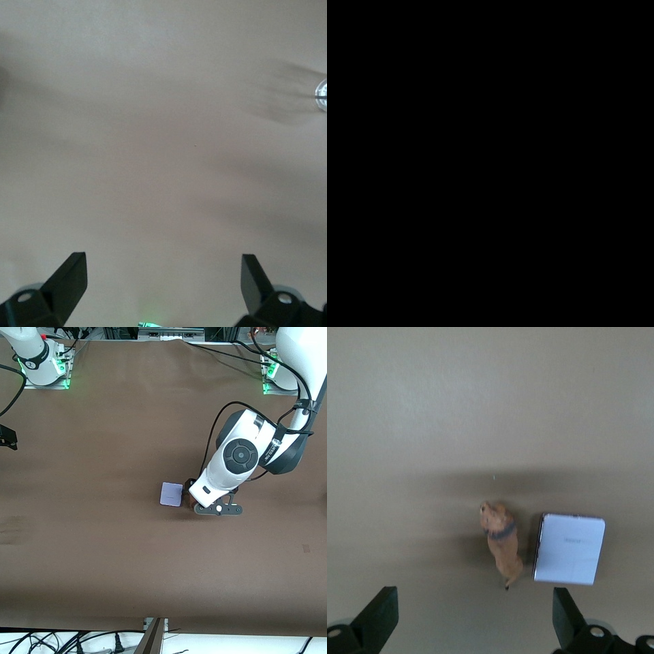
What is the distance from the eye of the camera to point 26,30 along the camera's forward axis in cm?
49.7

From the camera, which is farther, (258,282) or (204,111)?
(204,111)

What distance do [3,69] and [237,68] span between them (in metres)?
0.441

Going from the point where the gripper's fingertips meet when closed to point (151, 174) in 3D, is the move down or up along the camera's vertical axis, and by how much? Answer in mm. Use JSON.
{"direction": "up", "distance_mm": 38}

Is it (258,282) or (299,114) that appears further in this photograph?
(299,114)

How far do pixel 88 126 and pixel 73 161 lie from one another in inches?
3.27

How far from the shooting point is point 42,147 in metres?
0.559

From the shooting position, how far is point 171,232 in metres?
0.573

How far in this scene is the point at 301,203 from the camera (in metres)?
0.510

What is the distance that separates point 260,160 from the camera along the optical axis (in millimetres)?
499

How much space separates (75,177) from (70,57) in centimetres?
23.6

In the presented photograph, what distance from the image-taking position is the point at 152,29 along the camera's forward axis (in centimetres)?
46.2

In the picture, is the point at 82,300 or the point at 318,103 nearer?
the point at 318,103

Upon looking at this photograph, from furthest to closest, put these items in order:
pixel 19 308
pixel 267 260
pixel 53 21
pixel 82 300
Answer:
pixel 82 300 → pixel 267 260 → pixel 53 21 → pixel 19 308

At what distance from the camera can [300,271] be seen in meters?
0.555

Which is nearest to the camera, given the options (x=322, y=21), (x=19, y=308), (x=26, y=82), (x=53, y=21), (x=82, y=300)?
(x=19, y=308)

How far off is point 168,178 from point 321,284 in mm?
417

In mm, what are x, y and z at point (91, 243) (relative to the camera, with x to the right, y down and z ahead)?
(-164, 182, 612)

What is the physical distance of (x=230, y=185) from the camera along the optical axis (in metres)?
0.522

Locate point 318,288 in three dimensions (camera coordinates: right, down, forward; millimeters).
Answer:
(348, 283, 560)

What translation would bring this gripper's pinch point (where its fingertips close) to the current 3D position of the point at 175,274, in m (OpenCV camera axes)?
(0.027, 0.196, 0.439)

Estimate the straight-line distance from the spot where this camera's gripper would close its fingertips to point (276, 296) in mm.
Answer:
75

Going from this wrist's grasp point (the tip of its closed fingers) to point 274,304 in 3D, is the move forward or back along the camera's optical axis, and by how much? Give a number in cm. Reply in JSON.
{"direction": "back", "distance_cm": 6.6}

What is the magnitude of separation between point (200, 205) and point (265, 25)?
353mm

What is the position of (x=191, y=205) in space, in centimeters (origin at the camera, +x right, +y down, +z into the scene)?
(5.9, 8.7, 54.7)

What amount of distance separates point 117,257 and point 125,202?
141 millimetres

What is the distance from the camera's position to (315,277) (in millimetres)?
553
